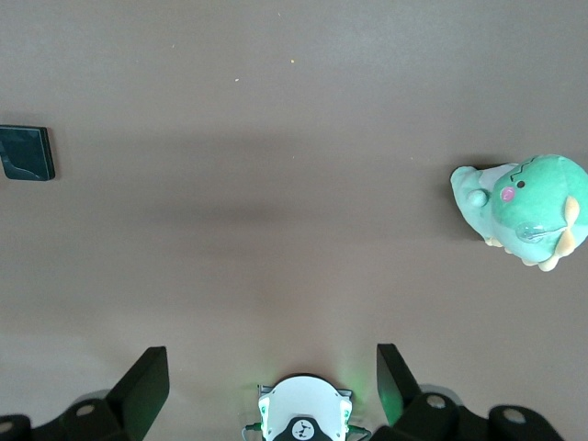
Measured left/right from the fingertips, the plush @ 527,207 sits 267 mm to the right.
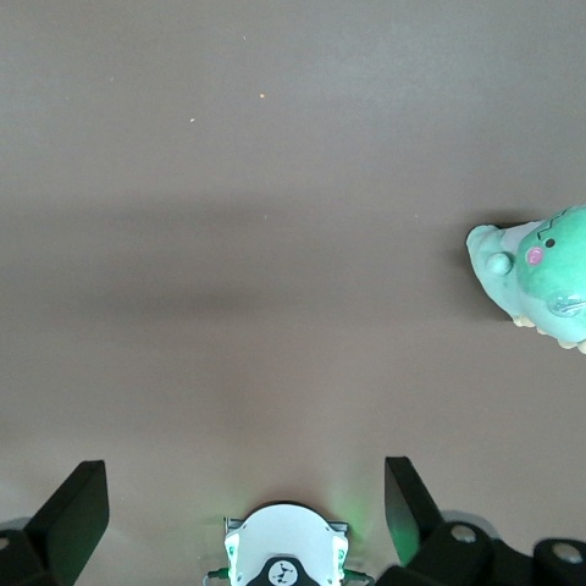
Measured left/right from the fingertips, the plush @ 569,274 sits 263 mm to the right.
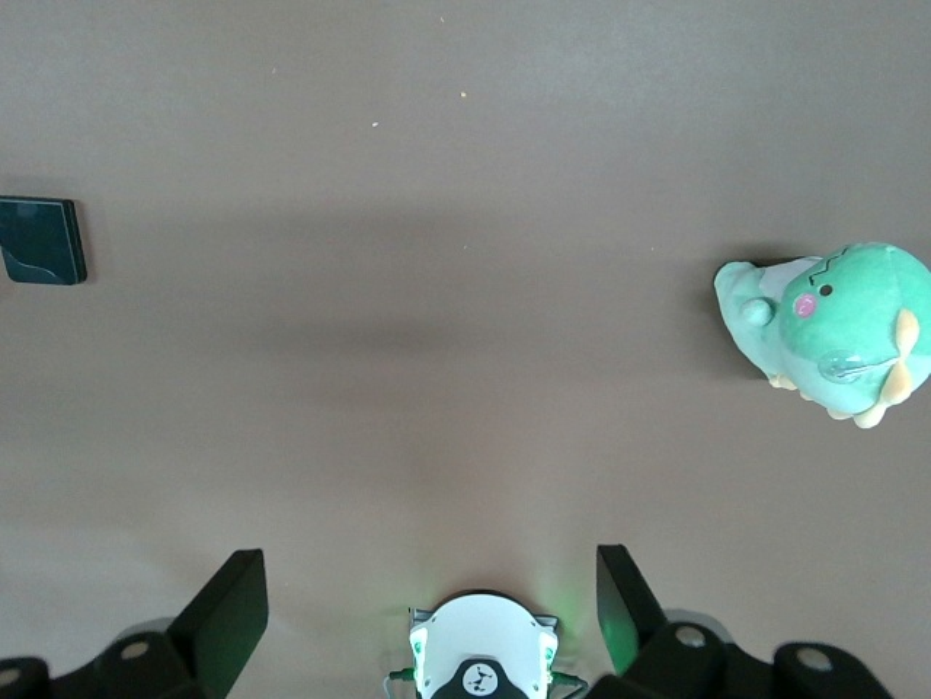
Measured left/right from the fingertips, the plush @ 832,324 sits 265 mm to the right.
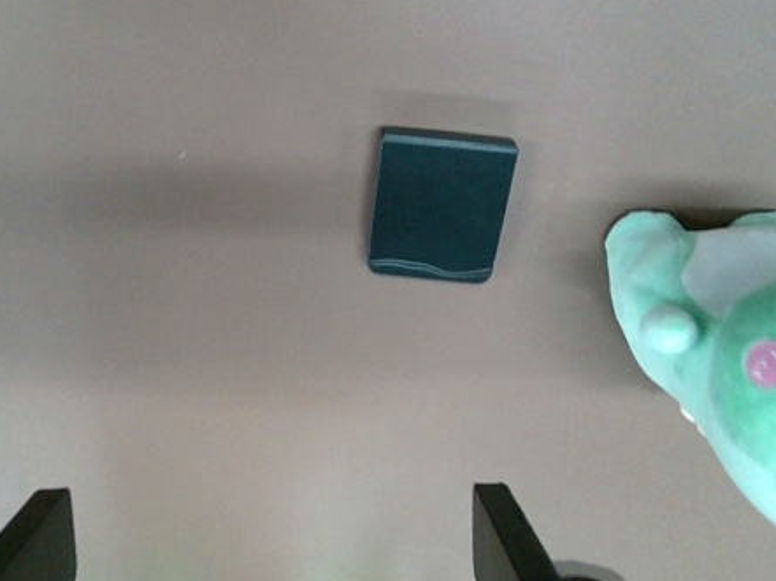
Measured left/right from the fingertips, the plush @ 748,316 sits 178 mm to the right.
